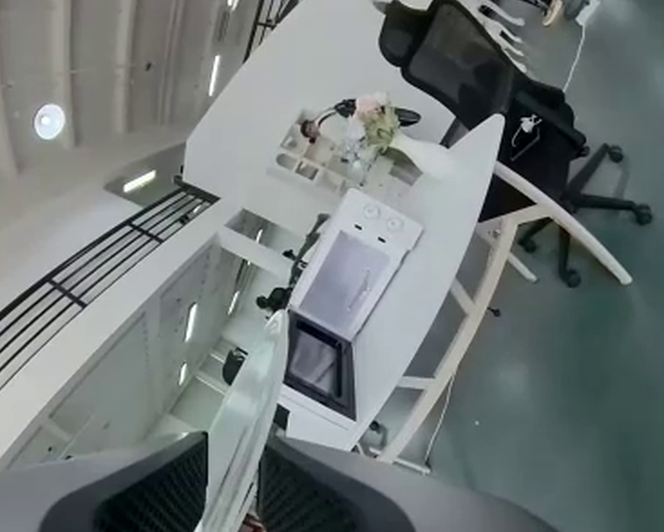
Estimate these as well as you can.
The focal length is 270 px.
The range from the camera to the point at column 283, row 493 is 7 cm.
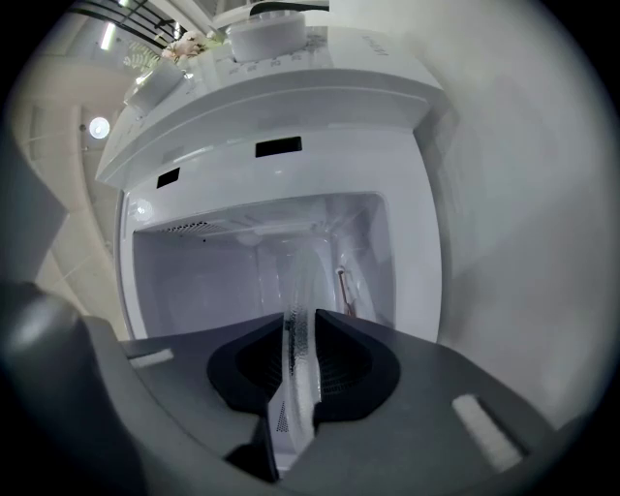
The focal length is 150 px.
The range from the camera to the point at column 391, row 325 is 7 cm.
